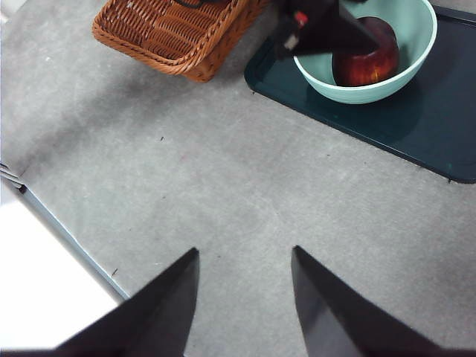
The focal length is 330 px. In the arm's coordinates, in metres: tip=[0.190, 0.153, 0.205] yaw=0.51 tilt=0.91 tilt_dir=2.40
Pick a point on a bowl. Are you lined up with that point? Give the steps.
Bowl: pixel (412, 18)
Going straight down, the gripper lands at: (323, 310)
Gap right in the picture ≈ 0.110 m
Gap up in the picture ≈ 0.238 m
Picture right, in the arm's axes = (cos(yaw), sin(yaw)) = (cos(0.51), sin(0.51)) = (0.873, 0.488)
Picture up, in the arm's axes = (-sin(yaw), cos(yaw)) = (-0.488, 0.873)
Move = gap right * picture right + gap up * picture up = 0.110 * (0.873, 0.488) + 0.238 * (-0.488, 0.873) = (-0.020, 0.261) m
Target = tip + move = (0.190, 0.153) + (-0.020, 0.261) = (0.170, 0.414) m
Distance to move = sqrt((-0.020)^2 + 0.261^2) = 0.262 m
Lined up (within 0.02 m)? 0.262 >= 0.02, so no
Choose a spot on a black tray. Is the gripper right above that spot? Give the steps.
Black tray: pixel (424, 124)
Going straight down, the gripper lands at: (323, 310)
Gap right in the picture ≈ 0.105 m
Gap up in the picture ≈ 0.153 m
Picture right, in the arm's axes = (cos(yaw), sin(yaw)) = (cos(0.51), sin(0.51)) = (0.873, 0.488)
Picture up, in the arm's axes = (-sin(yaw), cos(yaw)) = (-0.488, 0.873)
Move = gap right * picture right + gap up * picture up = 0.105 * (0.873, 0.488) + 0.153 * (-0.488, 0.873) = (0.017, 0.185) m
Target = tip + move = (0.190, 0.153) + (0.017, 0.185) = (0.207, 0.338) m
Distance to move = sqrt(0.017^2 + 0.185^2) = 0.186 m
Lined up (within 0.02 m)? 0.186 >= 0.02, so no
